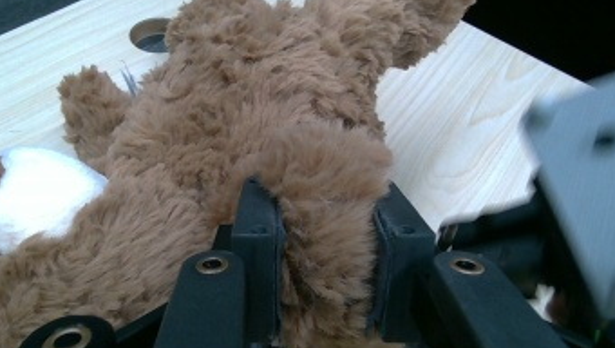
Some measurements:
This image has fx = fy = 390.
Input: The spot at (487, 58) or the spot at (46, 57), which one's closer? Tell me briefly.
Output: the spot at (46, 57)
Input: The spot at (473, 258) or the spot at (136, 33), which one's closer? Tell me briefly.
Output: the spot at (473, 258)
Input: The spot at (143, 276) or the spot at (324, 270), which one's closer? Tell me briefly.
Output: the spot at (324, 270)
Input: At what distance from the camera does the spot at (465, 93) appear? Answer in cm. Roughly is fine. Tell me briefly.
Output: Looks like 37 centimeters.
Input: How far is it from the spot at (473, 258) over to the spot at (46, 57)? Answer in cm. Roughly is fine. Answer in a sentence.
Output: I'd say 35 centimeters.
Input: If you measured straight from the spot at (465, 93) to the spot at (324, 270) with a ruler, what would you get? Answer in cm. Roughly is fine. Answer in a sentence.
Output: It's about 33 centimeters.
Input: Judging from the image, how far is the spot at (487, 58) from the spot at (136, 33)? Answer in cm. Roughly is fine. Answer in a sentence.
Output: It's about 34 centimeters.
